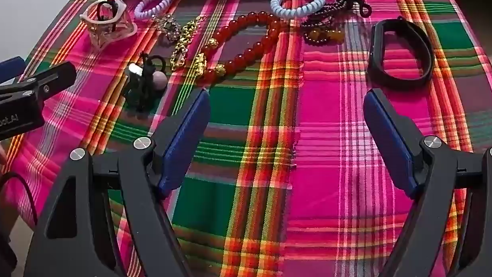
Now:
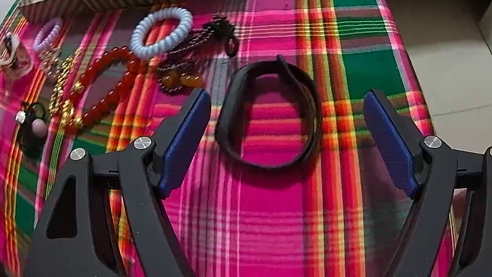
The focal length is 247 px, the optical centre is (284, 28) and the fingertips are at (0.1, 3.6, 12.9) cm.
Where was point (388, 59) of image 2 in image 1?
[460, 27]
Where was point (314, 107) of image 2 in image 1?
[428, 49]
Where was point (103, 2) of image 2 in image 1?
out of view
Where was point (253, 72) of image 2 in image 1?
[385, 26]
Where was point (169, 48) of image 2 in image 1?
[310, 12]
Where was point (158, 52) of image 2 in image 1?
[299, 15]
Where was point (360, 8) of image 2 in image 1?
out of view
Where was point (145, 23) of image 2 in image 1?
out of view
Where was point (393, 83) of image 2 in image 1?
[466, 41]
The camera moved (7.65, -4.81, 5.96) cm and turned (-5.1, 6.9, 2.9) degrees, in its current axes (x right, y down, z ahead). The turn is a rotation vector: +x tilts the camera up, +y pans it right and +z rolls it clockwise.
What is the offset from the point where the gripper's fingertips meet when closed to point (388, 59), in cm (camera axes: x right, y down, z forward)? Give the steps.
Match in image 1: (460, 27)
Lens distortion: significant, but it mostly cancels in the depth
With the camera's turn undone = (460, 27) rotated by (5.1, -6.9, -2.9) degrees = (419, -2)
Disparity in y = -2 − 59 = -61 px
Pixels from centre = -2 − 28 = -30 px
Depth = (focal length × move down − pixels from centre × move ahead) / disparity = (247 × (-4.81) − (-30) × 5.96) / (-61) = (-1188.07 − (-178.8)) / (-61) = -1009.27 / (-61) = 16.5 cm
Right of the camera ≈ 7.4 cm
Down from the camera ≈ 2.2 cm
Offset = (right, down, depth) − fingertips = (7.4, 2.2, 16.5) − (0.1, 3.6, 12.9) = (7.3, -1.4, 3.6) cm
Between the fingers? no
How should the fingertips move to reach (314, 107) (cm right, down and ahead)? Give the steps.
Match in image 1: (428, 49)
Lens distortion: significant, but it mostly cancels in the depth
With the camera's turn undone = (428, 49) rotated by (5.1, -6.9, -2.9) degrees = (391, 20)
Disparity in y = 20 − 107 = -87 px
Pixels from centre = 20 − 28 = -8 px
Depth = (focal length × move down − pixels from centre × move ahead) / disparity = (247 × (-4.81) − (-8) × 5.96) / (-87) = (-1188.07 − (-47.68)) / (-87) = -1140.39 / (-87) = 13.1 cm
Right of the camera ≈ 1.7 cm
Down from the camera ≈ 4.3 cm
Offset = (right, down, depth) − fingertips = (1.7, 4.3, 13.1) − (0.1, 3.6, 12.9) = (1.6, 0.7, 0.2) cm
Between the fingers? yes
